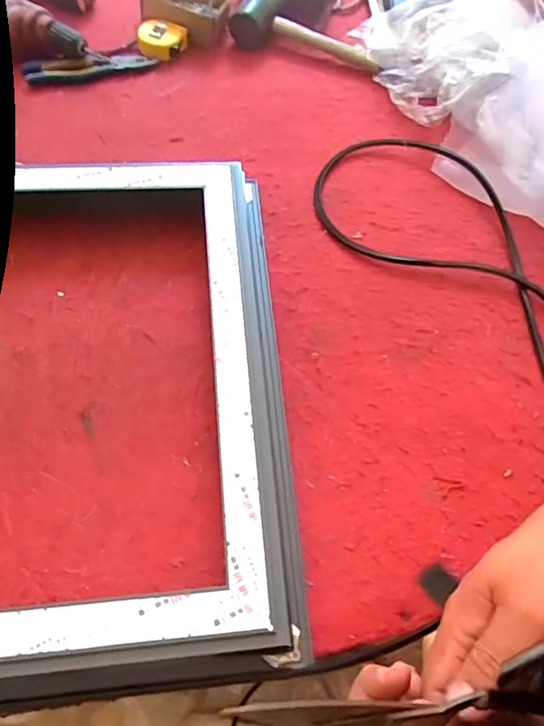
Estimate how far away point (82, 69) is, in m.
0.840
